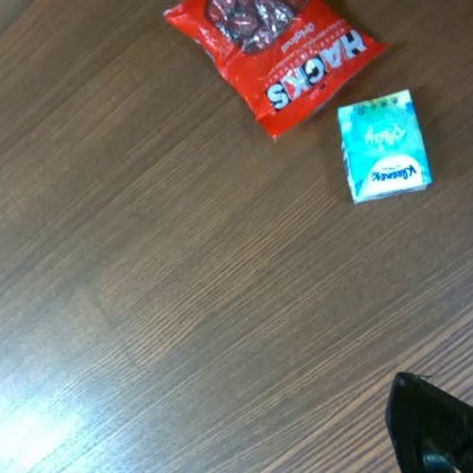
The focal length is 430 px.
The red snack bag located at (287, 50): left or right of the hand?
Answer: Right
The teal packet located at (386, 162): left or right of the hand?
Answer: Right
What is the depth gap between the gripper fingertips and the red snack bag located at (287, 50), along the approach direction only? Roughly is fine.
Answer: 12 inches
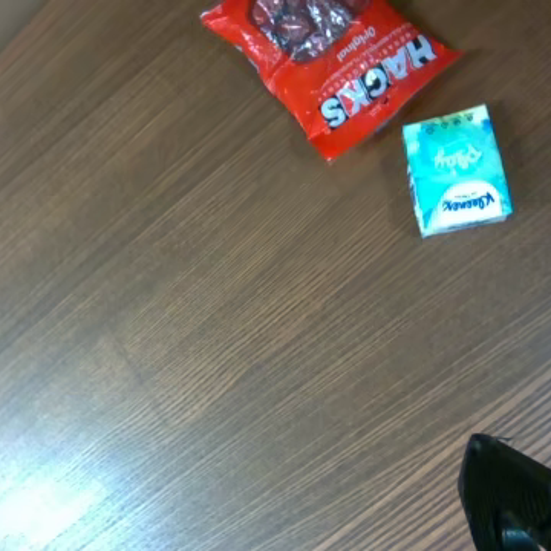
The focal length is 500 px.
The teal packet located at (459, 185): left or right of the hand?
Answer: Right
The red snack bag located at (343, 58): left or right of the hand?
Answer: Right
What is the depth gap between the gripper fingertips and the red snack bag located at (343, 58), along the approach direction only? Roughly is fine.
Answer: 12 inches
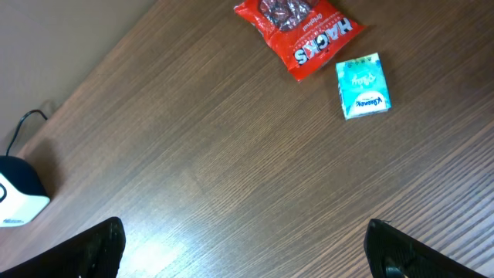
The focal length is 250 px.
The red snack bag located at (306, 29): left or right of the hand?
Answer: Right
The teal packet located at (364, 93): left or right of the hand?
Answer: Right
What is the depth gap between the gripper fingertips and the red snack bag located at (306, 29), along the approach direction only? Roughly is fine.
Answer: 12 inches
